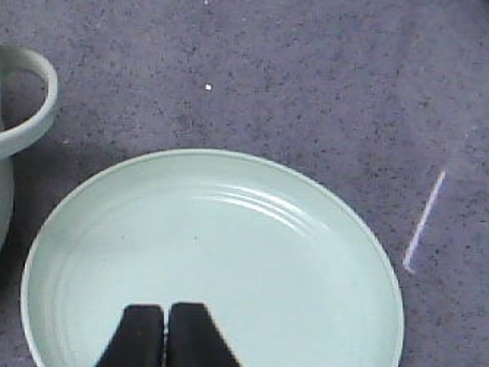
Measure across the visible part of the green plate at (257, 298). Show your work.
Physical span ≈ 19.7 cm
Edge pixels: (29, 254), (402, 326)
Span in pixels = √((402 − 29)² + (326 − 254)²) = 380 px
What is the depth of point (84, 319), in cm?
38.4
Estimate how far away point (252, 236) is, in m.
0.43
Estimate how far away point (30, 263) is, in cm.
38.2
